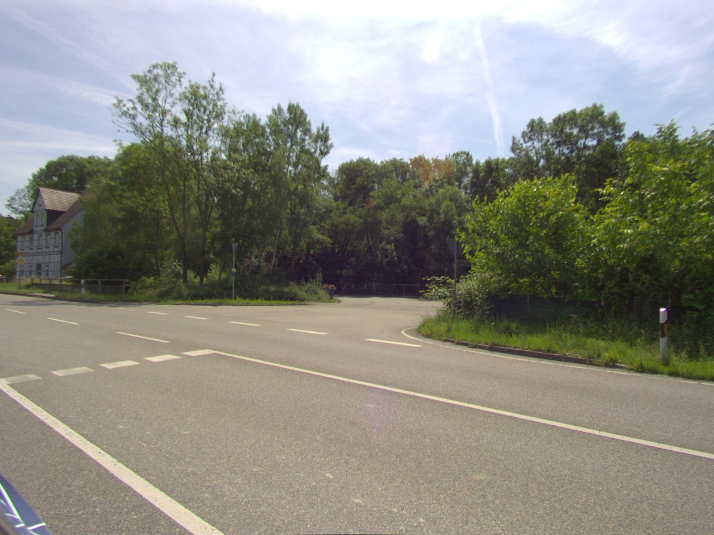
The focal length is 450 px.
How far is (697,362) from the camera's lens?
748cm

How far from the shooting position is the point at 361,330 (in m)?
13.6

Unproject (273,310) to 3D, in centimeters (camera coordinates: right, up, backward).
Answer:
(-430, -214, -2288)

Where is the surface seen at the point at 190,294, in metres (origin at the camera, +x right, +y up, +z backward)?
(-10.45, -1.61, -27.80)

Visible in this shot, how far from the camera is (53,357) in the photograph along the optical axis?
8249 millimetres

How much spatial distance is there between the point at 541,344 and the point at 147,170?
119 ft

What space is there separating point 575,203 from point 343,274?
113 feet

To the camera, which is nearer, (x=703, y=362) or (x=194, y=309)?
(x=703, y=362)

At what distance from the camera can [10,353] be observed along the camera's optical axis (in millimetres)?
8630

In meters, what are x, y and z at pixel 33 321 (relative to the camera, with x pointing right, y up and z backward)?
(-11.01, -1.77, -15.07)

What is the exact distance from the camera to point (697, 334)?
9057mm

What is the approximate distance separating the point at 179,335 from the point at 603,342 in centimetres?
946

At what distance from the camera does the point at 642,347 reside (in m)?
8.79

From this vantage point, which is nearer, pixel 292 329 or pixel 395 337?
pixel 395 337

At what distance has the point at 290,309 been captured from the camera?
2431 centimetres

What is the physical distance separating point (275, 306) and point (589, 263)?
58.2 ft

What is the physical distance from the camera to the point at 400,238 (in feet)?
143

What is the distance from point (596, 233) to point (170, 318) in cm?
1416

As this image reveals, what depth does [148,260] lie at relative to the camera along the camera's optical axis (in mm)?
38321

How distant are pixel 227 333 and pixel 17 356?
4442mm

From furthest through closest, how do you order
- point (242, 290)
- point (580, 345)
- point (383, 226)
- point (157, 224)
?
point (383, 226) → point (157, 224) → point (242, 290) → point (580, 345)

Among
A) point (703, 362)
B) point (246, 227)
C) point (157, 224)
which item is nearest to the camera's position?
point (703, 362)

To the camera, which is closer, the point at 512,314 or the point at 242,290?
the point at 512,314
